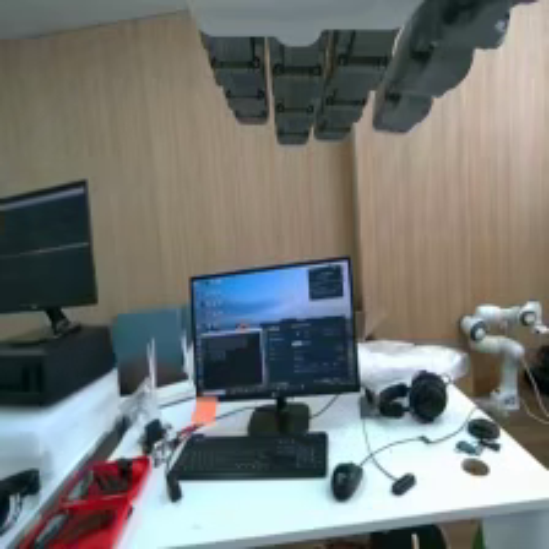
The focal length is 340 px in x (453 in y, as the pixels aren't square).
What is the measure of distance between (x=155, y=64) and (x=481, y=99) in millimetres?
2441

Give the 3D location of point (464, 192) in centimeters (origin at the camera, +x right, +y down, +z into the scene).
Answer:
(138.8, -45.5, 248.6)

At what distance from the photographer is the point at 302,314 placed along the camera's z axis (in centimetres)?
107.3

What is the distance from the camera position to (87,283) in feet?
3.706

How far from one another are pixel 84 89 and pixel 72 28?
1.198 ft

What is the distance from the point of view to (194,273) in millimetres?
2597

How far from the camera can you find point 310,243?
2571 millimetres

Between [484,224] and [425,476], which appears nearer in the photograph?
[425,476]

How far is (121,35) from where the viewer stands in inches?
100.19

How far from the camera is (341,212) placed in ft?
8.379

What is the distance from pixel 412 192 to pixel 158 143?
6.346 feet

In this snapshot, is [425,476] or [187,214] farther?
[187,214]

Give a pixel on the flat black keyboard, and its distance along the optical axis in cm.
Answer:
[251,457], 94.7 cm

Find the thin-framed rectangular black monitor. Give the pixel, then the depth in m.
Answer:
(275,349), 1.086 m

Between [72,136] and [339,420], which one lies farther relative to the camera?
[72,136]

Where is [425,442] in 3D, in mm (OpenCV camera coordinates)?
(409, 354, 927)

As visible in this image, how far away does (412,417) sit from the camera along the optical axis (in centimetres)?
104.1

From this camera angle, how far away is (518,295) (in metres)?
2.562

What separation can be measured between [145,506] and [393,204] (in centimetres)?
215.9
